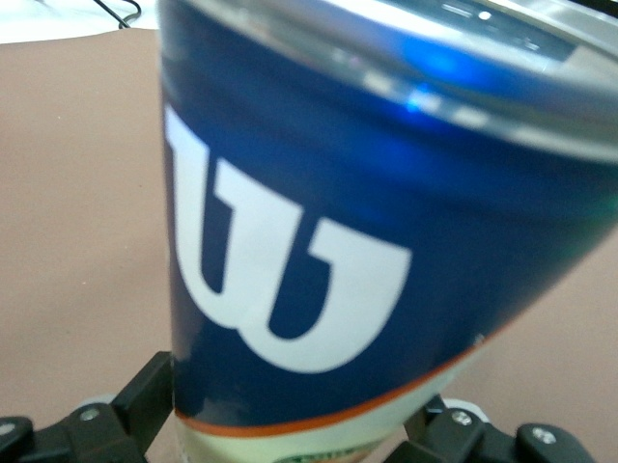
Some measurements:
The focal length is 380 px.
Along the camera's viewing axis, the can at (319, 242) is 3.4 in out.
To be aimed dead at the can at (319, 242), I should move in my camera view up.
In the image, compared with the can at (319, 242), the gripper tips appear lower.
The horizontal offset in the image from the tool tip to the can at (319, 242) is 0.5 in to the right.
